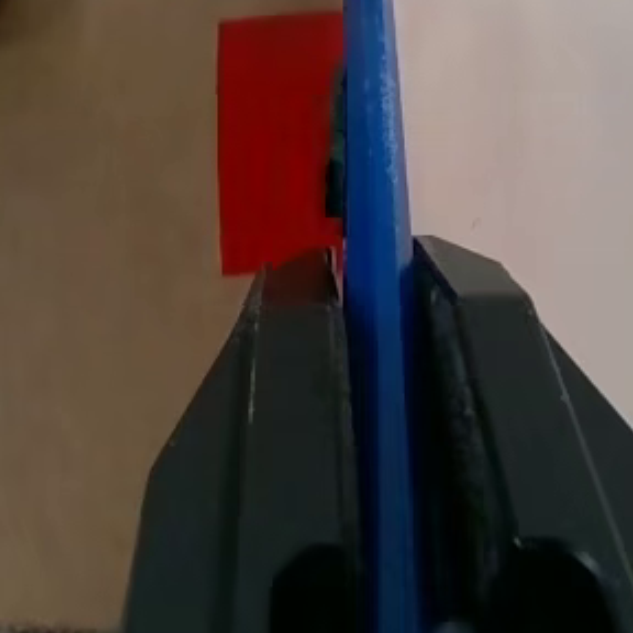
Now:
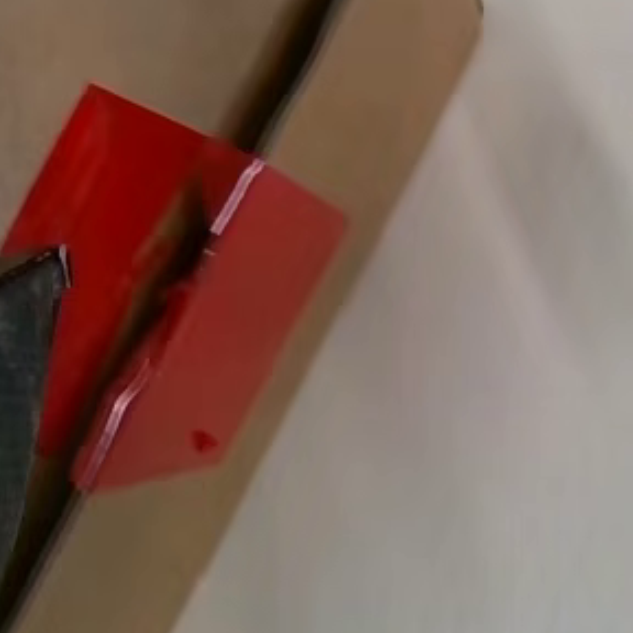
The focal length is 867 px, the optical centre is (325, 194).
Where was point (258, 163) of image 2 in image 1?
moved
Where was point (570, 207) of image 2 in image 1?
hidden
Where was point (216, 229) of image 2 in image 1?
moved
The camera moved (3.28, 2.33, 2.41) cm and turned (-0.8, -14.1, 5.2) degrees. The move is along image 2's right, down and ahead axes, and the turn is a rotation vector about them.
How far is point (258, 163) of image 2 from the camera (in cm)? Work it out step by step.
Same point in image 1: it moved, so can't triangulate
Estimated depth ≈ 11.8 cm
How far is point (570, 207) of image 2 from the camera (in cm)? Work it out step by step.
Same point in image 1: hidden, so can't triangulate
Estimated depth ≈ 15.0 cm
